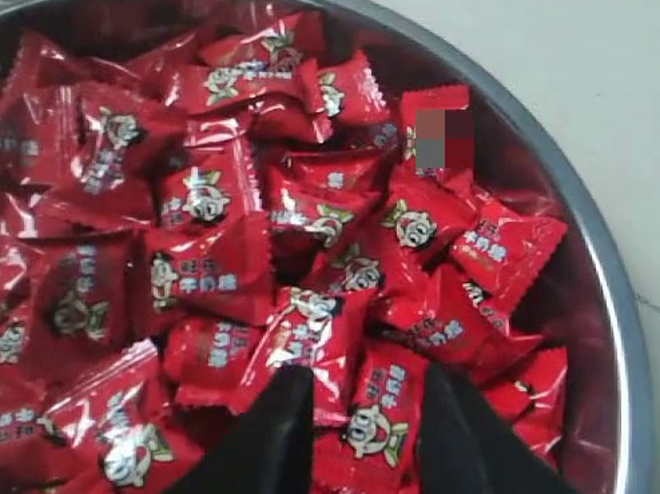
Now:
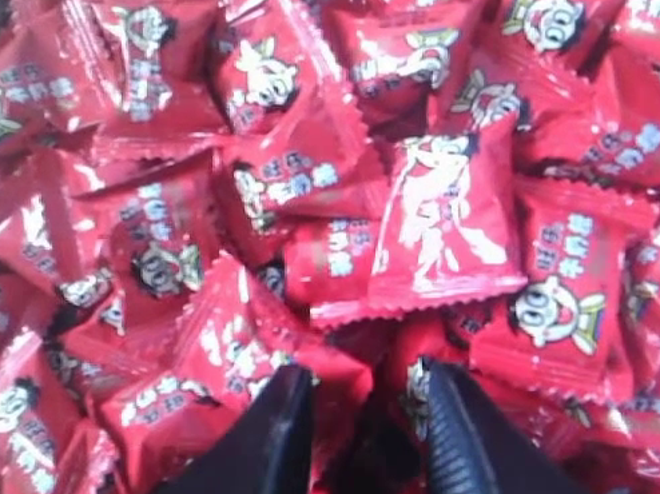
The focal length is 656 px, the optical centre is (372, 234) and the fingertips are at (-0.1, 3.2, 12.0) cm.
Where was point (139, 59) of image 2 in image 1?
[108, 149]
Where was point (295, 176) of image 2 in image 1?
[205, 277]
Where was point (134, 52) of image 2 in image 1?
[105, 143]
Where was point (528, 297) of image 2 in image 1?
[357, 418]
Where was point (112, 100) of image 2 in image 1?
[72, 171]
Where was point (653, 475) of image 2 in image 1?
out of view
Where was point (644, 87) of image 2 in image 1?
[457, 295]
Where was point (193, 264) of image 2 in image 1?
[98, 318]
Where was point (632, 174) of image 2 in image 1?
[437, 350]
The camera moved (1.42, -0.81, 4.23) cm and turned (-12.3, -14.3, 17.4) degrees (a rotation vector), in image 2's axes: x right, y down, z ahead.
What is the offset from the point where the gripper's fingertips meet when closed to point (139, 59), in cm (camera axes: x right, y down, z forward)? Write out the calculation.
Same point in image 1: (108, 149)
Lens distortion: small
Without the rotation = (108, 149) rotated by (12.3, 14.3, -17.4) degrees = (243, 70)
Parallax in x = 243 - 139 = 104 px
Pixels from centre = 243 - 372 = -129 px
Depth = (focal length × move right - pixels from centre × move ahead) / parallax = (656 × 1.42 - (-129) × 4.23) / 104 = (931.52 - (-545.67)) / 104 = 1477.19 / 104 = 14.2 cm
Right of the camera = (x - centre x) × depth / focal length = (139 - 372) × 14.2 / 656 = -5.0 cm
Down from the camera = (y - centre y) × depth / focal length = (59 - 234) × 14.2 / 656 = -3.8 cm
From the fingertips = (right, down, depth) - fingertips = (-5.0, -3.8, 14.2) - (-0.1, 3.2, 12.0) = (-4.9, -7.0, 2.2) cm
Would the fingertips close on that exact spot? no
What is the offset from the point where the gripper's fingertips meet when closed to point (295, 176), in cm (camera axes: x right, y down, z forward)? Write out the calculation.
Same point in image 1: (205, 277)
Lens distortion: small
Without the rotation = (205, 277) rotated by (12.3, 14.3, -17.4) degrees = (369, 160)
Parallax in x = 369 - 295 = 74 px
Pixels from centre = 369 - 372 = -3 px
Depth = (focal length × move right - pixels from centre × move ahead) / parallax = (656 × 1.42 - (-3) × 4.23) / 74 = (931.52 - (-12.69)) / 74 = 944.21 / 74 = 12.8 cm
Right of the camera = (x - centre x) × depth / focal length = (295 - 372) × 12.8 / 656 = -1.5 cm
Down from the camera = (y - centre y) × depth / focal length = (176 - 234) × 12.8 / 656 = -1.1 cm
From the fingertips = (right, down, depth) - fingertips = (-1.5, -1.1, 12.8) - (-0.1, 3.2, 12.0) = (-1.4, -4.3, 0.8) cm
Would the fingertips close on that exact spot? no
